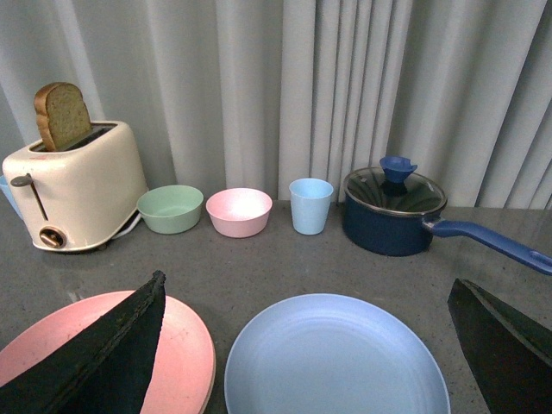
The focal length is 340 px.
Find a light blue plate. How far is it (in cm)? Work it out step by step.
Pixel: (321, 353)
Endpoints: (229, 354), (430, 354)
Size in pixels = 430 - 229 = 201 px
Actual size: about 22.0 cm
Distance from the camera = focal length * actual size / size in pixels = 340 * 22.0 / 201 = 37.2 cm
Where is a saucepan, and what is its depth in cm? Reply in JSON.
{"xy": [393, 204], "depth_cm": 53.9}
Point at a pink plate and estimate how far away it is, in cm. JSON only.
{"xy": [181, 385], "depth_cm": 35.6}
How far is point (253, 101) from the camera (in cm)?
62.4
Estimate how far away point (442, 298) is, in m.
0.486
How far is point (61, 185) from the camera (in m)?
0.487
